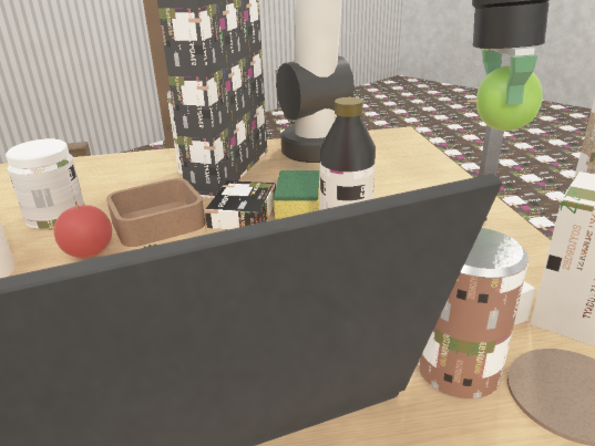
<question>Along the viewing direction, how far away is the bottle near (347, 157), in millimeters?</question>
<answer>about 541 mm</answer>
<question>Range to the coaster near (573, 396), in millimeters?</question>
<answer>about 398 mm</answer>
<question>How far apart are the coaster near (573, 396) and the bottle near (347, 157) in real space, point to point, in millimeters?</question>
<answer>about 294 mm</answer>
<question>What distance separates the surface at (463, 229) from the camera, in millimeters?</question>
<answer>about 272 mm</answer>
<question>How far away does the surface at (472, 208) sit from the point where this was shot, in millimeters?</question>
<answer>about 261 mm</answer>
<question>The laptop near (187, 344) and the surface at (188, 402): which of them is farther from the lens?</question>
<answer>the surface at (188, 402)</answer>
